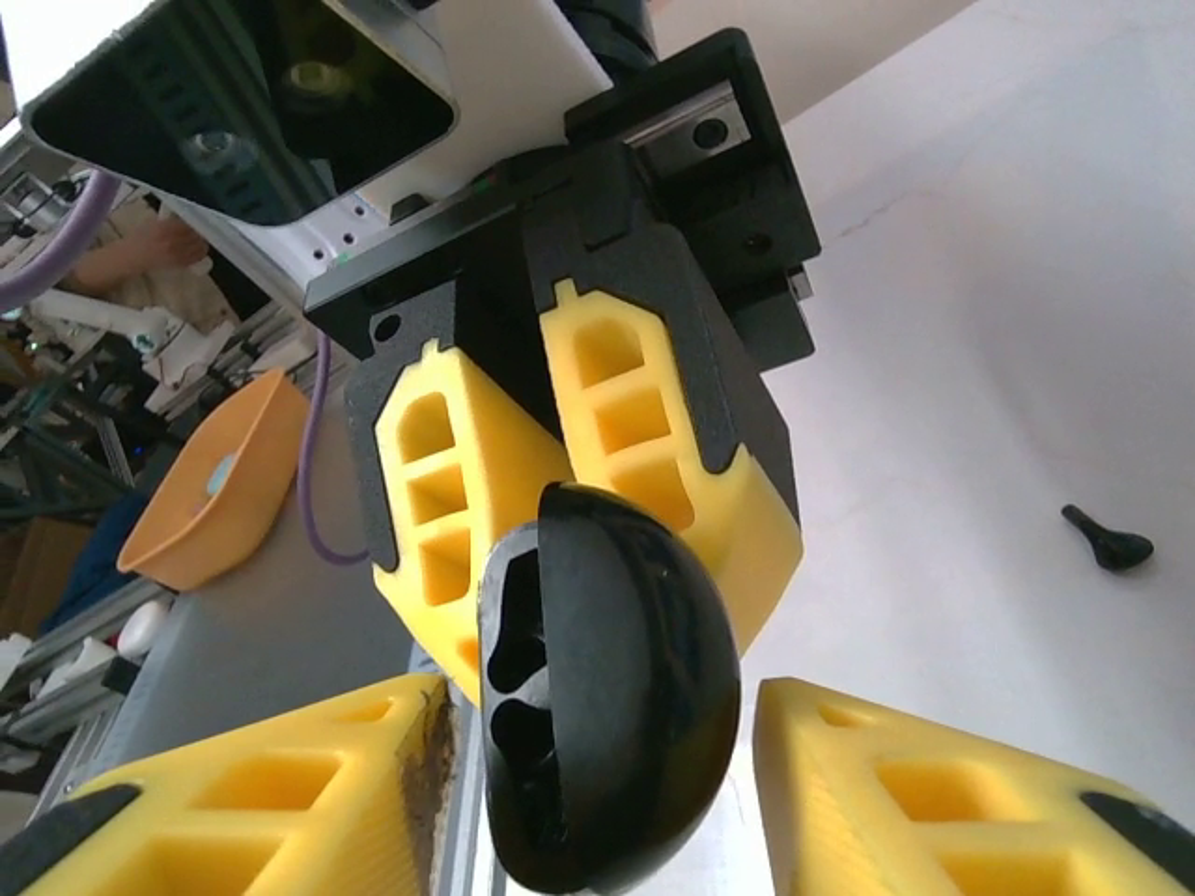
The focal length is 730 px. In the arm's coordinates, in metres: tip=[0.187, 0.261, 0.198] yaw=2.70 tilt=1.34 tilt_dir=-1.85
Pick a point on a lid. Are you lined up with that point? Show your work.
Lid: pixel (635, 710)
Where the gripper would land if it went straight down: below the picture
Offset right in the picture ≈ 0.014 m
Offset up in the picture ≈ -0.010 m, ignoring height (the point only appears above the landing spot because of the viewpoint)
Picture right, in the arm's axes = (cos(yaw), sin(yaw)) = (cos(2.70), sin(2.70)) = (-0.904, 0.427)
Picture up, in the arm's axes = (-sin(yaw), cos(yaw)) = (-0.427, -0.904)
Move = offset right · picture right + offset up · picture up = 0.014 · (-0.904, 0.427) + (-0.010) · (-0.427, -0.904) = (-0.008, 0.015) m
New position = tip + move = (0.187, 0.261) + (-0.008, 0.015) = (0.179, 0.276) m
Length of the move = √((-0.008)² + 0.015²) = 0.017 m
Lined up (within 0.02 m)? 0.017 < 0.02, so yes
